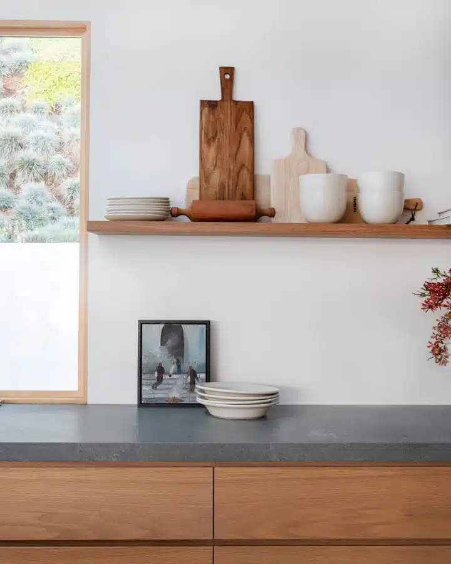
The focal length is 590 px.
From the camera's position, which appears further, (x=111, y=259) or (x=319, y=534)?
(x=111, y=259)

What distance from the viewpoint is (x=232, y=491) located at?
1.59m

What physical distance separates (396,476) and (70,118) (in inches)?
65.6

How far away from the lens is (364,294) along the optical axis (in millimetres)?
2182

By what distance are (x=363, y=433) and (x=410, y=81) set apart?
1.32 meters

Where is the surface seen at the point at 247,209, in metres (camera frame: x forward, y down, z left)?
(2.03, -0.25, -0.07)

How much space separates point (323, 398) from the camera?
2166 millimetres

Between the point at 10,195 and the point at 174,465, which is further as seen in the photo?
the point at 10,195

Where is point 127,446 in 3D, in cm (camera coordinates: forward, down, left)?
(158, 44, 26)

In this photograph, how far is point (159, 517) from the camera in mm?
1580

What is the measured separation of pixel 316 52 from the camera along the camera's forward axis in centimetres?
219

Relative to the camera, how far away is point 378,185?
201cm

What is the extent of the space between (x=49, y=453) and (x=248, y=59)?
1.52 metres

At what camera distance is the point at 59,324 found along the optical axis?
220 centimetres

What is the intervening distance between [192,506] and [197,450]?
15 centimetres

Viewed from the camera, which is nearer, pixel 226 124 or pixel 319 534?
pixel 319 534

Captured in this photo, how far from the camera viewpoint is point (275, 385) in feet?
7.09

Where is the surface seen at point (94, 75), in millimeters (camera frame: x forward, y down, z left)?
(2166, -760, 481)

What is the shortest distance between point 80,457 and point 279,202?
111 cm

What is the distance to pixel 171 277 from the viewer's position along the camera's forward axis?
2166 mm

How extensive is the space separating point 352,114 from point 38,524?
5.64 feet
